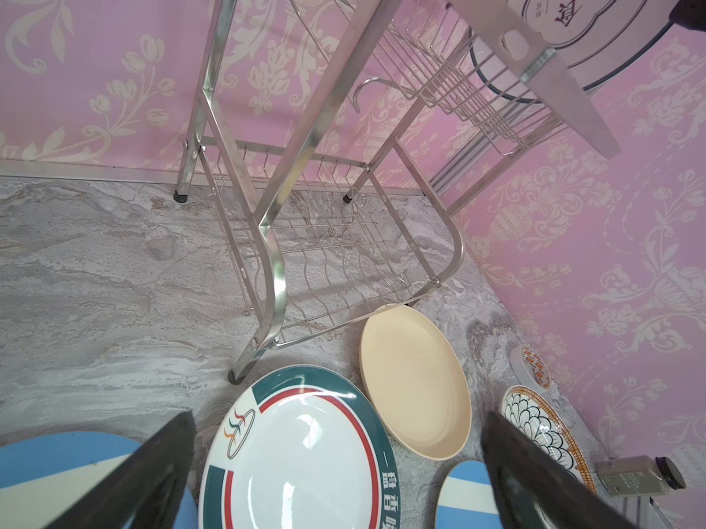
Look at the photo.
In terms of distance to the camera, between the spot at pixel (x=632, y=35) and the spot at pixel (x=269, y=206) the larger belongs to the spot at pixel (x=632, y=35).
The picture puts the spot at pixel (x=50, y=471) at a depth of 7.7 in.
The offset in depth of the spot at pixel (x=664, y=433) relative to the spot at pixel (x=351, y=232) is 3.5 in.
Seen from the camera, the spot at pixel (x=618, y=493) lies at a depth of 22.7 in.
